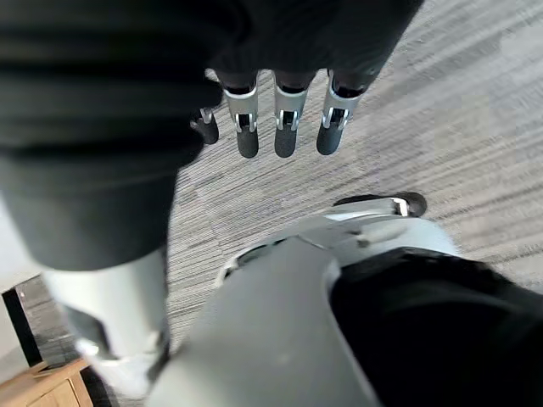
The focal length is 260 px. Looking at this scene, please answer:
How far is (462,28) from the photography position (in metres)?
0.477

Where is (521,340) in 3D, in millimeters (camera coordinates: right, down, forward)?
(69, 34, 67)

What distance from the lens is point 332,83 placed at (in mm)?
117

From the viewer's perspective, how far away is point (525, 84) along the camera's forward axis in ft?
1.504

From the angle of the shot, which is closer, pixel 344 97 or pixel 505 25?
pixel 344 97

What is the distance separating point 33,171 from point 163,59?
1.17 inches

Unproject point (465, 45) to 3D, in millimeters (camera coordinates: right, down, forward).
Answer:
(380, -319, 478)

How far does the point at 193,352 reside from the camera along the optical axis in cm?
8.1

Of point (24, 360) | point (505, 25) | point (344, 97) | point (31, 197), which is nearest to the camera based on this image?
point (31, 197)

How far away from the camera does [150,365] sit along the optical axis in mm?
72

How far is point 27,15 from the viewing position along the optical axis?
34 mm

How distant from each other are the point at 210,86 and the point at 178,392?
80 mm

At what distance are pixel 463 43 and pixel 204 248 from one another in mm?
727

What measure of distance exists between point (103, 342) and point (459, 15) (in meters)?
0.712

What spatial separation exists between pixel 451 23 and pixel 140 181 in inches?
26.69

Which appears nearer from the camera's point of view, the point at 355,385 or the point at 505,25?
the point at 355,385

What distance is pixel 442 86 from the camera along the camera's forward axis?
496 mm

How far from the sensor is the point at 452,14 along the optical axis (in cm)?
48.0

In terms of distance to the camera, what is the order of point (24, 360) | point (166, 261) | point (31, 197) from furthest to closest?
point (24, 360) → point (166, 261) → point (31, 197)

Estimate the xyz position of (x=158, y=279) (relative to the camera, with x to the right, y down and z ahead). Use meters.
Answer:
(-0.027, 0.017, 0.065)

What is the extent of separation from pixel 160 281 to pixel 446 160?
603mm

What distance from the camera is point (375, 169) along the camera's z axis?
55.0cm
